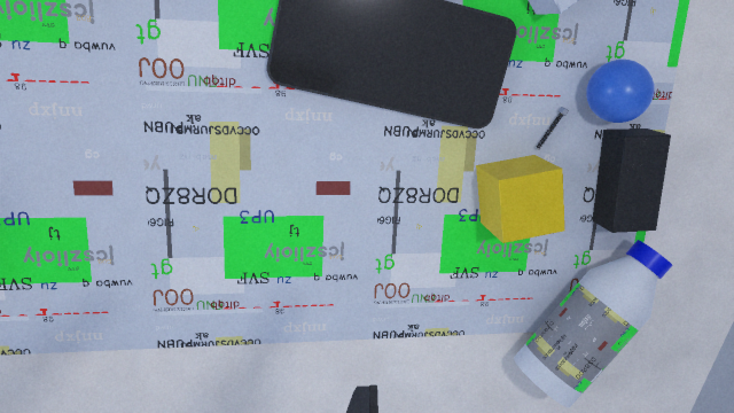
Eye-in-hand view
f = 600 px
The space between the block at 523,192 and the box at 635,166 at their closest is 0.045 m.
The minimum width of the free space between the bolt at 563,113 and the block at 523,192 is 0.004 m.
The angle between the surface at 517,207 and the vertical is 90°.
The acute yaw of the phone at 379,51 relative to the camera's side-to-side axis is 13°.
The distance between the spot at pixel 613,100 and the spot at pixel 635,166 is 0.056 m.
